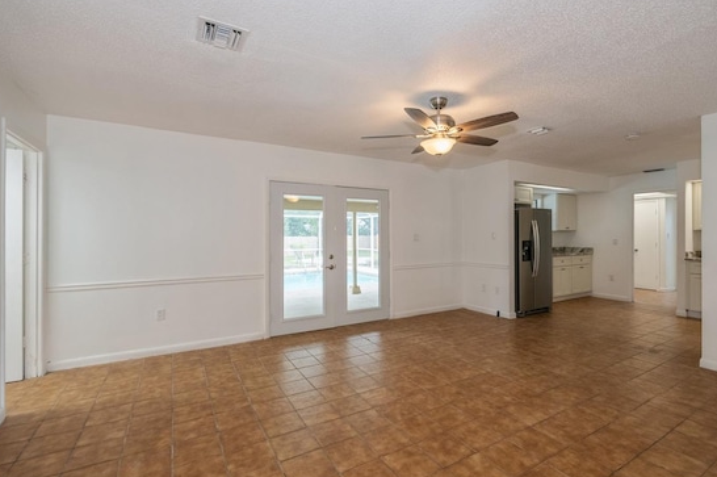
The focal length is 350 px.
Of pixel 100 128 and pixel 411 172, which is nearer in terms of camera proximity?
pixel 100 128

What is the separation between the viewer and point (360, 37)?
2186 mm

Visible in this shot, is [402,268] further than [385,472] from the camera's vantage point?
Yes

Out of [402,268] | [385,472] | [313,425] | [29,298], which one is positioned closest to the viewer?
[385,472]

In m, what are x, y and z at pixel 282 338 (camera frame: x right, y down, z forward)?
(-1.00, 1.34, 4.72)

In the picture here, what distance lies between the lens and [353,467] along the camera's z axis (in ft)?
6.68

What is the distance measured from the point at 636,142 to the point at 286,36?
15.1 feet

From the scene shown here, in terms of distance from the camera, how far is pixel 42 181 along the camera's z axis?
362 cm

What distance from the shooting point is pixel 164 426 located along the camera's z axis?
2595 mm

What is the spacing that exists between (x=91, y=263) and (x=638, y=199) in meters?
10.4

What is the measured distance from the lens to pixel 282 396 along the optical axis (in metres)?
3.00

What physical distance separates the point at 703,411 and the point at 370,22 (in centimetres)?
364

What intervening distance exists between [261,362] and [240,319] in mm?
945

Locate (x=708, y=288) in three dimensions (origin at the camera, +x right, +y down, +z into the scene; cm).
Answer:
(356, 51, 332)

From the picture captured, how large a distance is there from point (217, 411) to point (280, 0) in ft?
9.30

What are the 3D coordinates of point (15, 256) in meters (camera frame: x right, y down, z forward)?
(-3.16, 0.18, 3.44)

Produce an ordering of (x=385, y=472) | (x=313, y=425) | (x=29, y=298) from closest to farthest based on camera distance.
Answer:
(x=385, y=472), (x=313, y=425), (x=29, y=298)

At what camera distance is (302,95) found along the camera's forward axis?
3112 mm

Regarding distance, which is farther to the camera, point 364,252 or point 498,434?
point 364,252

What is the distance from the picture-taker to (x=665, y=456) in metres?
1.98

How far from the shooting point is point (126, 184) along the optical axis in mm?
4070

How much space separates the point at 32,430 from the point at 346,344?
2.80m

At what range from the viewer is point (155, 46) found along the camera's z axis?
2408 mm
